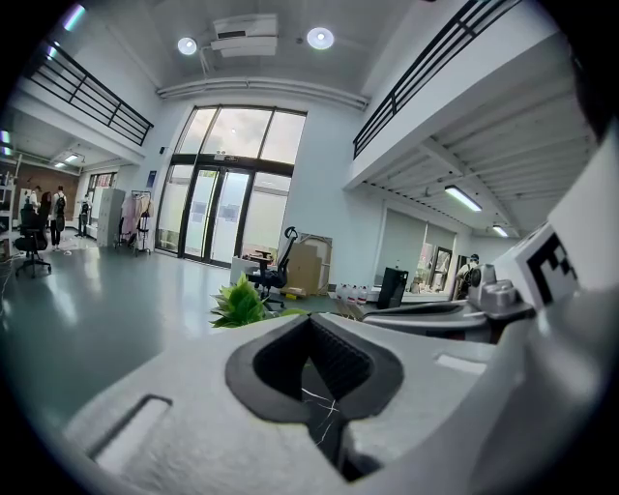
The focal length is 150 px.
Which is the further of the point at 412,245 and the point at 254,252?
the point at 412,245

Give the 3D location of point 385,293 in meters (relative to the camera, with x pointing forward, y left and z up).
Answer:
(3.209, -1.835, -1.166)

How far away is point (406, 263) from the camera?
11.883ft

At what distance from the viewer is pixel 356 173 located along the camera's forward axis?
100.63 inches

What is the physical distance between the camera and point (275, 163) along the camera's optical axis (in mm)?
3195

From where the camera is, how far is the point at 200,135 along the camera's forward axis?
2761 millimetres

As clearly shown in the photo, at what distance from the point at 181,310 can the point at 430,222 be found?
19.512 ft

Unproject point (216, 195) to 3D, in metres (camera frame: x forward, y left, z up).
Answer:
(3.058, 2.228, 1.188)

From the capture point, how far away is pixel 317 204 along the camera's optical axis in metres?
3.114

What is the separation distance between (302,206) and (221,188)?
200.6 cm

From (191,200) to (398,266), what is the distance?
5601 mm

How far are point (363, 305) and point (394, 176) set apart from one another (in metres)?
2.943

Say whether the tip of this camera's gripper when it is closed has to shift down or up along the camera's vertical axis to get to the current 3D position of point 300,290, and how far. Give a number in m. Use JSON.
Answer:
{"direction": "down", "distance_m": 0.793}

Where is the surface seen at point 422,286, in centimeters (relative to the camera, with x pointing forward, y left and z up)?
(384.4, -354.2, -130.3)

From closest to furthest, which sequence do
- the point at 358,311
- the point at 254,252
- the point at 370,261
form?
the point at 254,252
the point at 358,311
the point at 370,261

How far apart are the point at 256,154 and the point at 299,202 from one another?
167.2 centimetres

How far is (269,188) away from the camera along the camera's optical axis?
10.744 ft

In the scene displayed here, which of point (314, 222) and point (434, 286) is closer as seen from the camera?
point (314, 222)

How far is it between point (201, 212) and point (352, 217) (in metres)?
3.589

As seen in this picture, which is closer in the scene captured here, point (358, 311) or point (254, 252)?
point (254, 252)

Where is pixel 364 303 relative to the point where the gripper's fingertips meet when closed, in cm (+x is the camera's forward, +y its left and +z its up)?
(311.5, -129.2, -132.4)

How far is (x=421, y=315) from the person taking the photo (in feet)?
0.306

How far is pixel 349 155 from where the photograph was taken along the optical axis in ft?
10.158

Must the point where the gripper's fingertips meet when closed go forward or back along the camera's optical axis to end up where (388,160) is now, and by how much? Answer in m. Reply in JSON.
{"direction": "forward", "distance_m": 1.637}

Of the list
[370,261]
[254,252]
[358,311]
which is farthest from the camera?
[370,261]

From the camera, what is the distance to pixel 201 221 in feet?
9.980

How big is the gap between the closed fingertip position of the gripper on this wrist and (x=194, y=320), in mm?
2057
